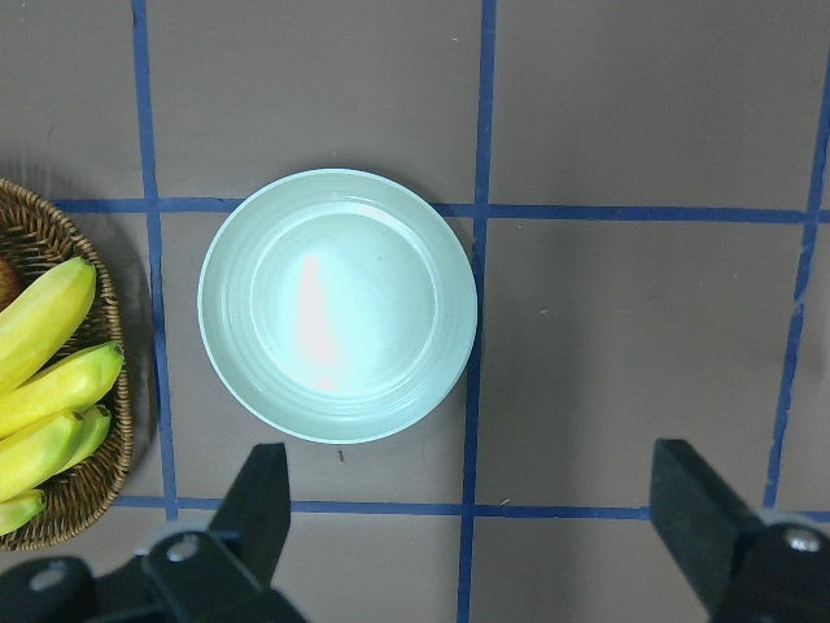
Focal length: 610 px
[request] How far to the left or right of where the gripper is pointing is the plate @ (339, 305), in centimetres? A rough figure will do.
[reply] Left: 8 centimetres.
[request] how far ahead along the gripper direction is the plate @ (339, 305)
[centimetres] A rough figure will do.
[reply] About 29 centimetres.
